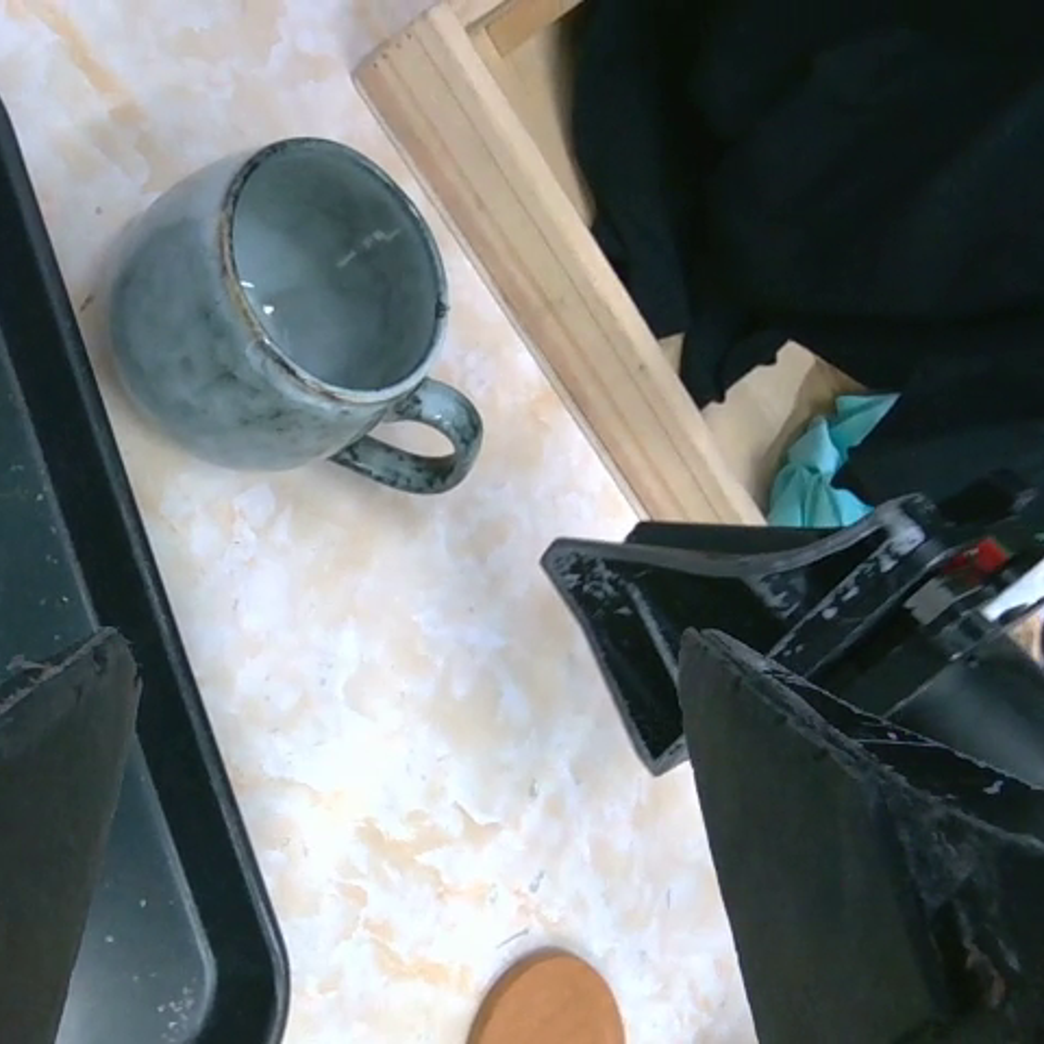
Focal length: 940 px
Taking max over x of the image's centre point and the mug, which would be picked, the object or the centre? the centre
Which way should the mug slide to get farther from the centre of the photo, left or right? left
